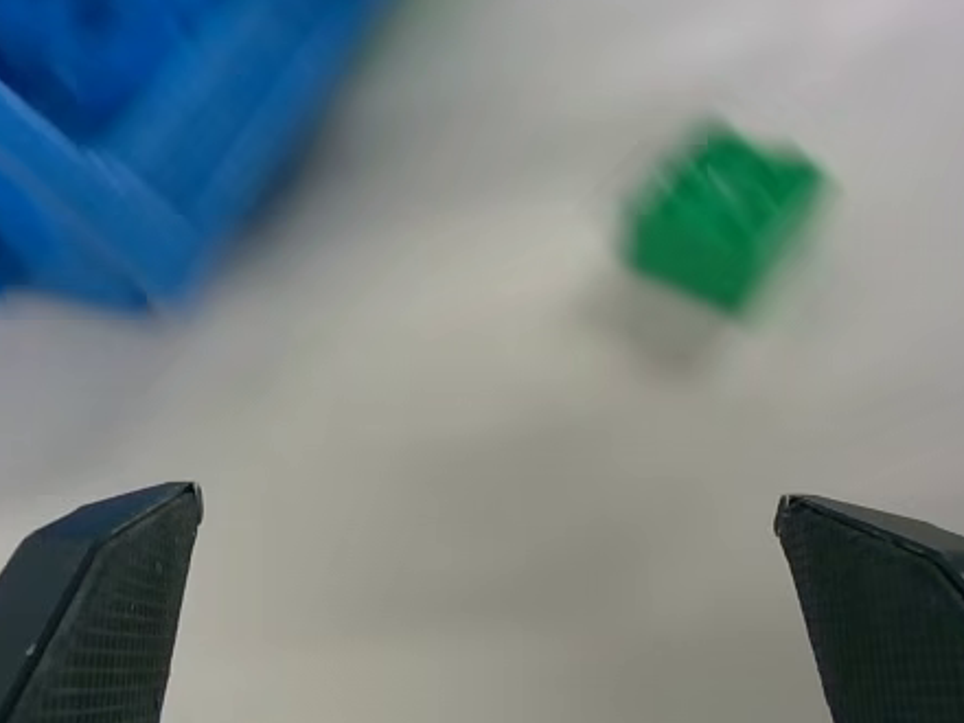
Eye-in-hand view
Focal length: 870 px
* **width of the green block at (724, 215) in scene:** 35mm.
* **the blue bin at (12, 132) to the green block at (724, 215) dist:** 148mm.
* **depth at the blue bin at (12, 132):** 170mm.
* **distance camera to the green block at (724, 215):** 187mm.
